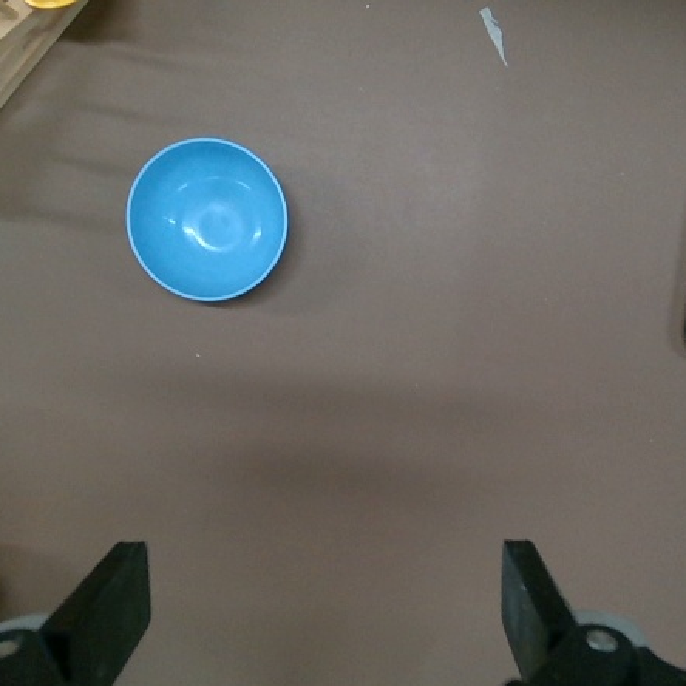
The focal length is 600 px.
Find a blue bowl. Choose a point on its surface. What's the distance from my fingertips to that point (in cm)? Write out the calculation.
Where the fingertips would meet: at (327, 553), depth ~ 16.4 cm
Blue bowl: at (207, 210), depth ~ 53.4 cm
Forward = object depth - fingertip depth = 53.4 - 16.4 = 37.0 cm
Right of the fingertips ~ -13.0 cm
Down from the fingertips ~ -16.6 cm
Total distance = sqrt(forward**2 + right**2 + down**2) = sqrt(37.0**2 + (-13.0)**2 + (-16.6)**2) = 42.6 cm
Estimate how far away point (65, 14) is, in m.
0.51
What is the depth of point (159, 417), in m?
0.57
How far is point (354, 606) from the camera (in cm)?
59.0
